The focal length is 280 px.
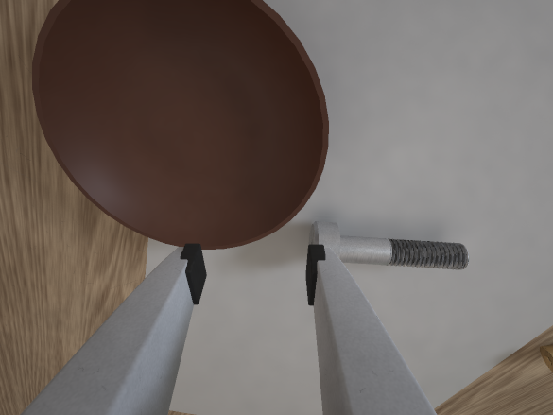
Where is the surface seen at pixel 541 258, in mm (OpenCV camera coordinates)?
(217, 42, 232)

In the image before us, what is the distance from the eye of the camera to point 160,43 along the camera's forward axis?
148mm

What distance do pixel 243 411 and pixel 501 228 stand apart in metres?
0.40

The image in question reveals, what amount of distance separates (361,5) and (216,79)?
0.278 feet

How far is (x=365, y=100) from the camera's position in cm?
16.8

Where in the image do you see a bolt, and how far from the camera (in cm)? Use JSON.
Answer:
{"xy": [388, 250], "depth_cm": 19.9}

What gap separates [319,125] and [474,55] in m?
0.09

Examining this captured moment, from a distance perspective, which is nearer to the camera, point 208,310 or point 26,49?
point 26,49

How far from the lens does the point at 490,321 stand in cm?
28.0

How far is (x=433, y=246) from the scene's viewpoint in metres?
0.20

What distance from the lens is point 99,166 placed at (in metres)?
0.18

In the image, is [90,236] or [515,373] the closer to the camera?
[90,236]

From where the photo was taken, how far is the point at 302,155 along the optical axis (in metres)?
0.17

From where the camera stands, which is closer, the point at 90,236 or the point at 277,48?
the point at 277,48

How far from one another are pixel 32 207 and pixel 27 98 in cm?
8.8

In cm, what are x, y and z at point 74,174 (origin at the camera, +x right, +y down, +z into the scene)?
(-11.8, -2.0, 16.7)

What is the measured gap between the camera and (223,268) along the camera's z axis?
250 millimetres

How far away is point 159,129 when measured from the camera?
0.18m

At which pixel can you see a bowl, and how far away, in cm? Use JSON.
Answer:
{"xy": [181, 107], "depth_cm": 17.0}
